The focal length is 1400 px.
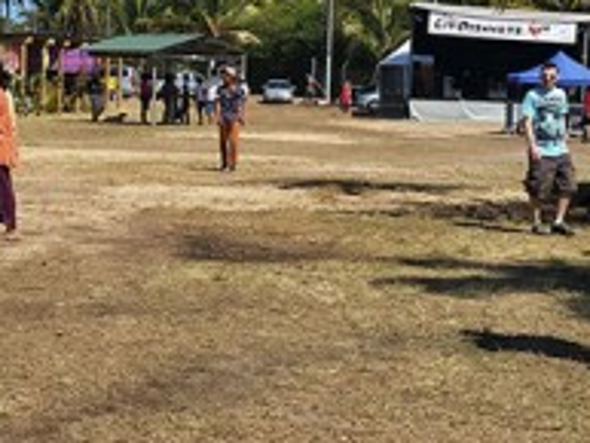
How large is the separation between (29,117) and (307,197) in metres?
22.5

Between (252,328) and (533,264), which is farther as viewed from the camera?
(533,264)

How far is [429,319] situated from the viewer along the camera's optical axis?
27.4 feet

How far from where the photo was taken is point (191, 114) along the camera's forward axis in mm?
41668

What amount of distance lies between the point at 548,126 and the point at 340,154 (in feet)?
44.2

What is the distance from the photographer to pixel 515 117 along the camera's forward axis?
4212 cm

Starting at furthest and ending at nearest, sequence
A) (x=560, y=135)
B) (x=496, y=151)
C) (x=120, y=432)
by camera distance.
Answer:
(x=496, y=151) → (x=560, y=135) → (x=120, y=432)

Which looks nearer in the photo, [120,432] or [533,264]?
[120,432]

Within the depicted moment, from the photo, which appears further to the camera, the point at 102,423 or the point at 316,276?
the point at 316,276

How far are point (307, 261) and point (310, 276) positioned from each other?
82cm

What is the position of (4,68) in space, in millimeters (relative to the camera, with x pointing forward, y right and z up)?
(10206, -2148, 1131)

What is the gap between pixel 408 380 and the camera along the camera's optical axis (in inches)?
262

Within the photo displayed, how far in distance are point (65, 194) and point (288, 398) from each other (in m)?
9.90

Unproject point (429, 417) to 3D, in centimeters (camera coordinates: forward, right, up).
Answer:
(597, 53, -79)

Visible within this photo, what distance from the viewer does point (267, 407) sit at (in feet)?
19.7

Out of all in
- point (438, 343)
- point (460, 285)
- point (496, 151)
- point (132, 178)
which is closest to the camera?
point (438, 343)

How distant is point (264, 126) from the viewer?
37.6m

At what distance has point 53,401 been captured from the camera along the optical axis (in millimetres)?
5924

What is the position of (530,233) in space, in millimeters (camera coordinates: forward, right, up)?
(13127, 2055, -93)

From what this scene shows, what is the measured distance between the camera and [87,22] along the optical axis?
69.9 metres

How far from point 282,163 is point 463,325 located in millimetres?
14424

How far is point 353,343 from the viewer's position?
296 inches

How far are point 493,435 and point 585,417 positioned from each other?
0.56m
